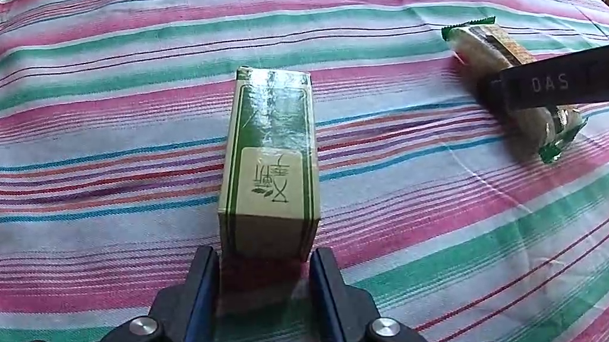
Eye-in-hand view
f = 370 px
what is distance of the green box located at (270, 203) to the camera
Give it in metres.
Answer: 0.100 m
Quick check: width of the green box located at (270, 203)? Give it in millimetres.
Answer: 27 mm
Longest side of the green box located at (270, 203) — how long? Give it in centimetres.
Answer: 6.6 cm
